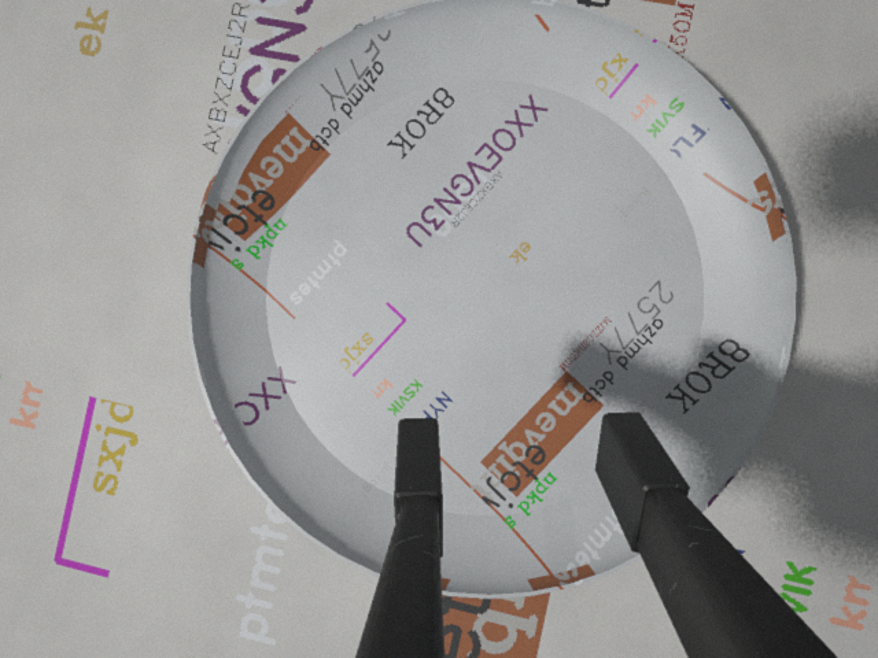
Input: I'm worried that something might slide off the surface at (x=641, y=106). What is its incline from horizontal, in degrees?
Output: 30 degrees
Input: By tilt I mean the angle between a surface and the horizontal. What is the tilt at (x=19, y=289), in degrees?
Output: 0 degrees
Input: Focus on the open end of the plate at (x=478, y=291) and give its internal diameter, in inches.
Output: 8in
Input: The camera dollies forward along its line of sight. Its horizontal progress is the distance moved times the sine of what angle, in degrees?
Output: 5 degrees
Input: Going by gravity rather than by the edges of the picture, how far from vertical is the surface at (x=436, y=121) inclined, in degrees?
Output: 90 degrees
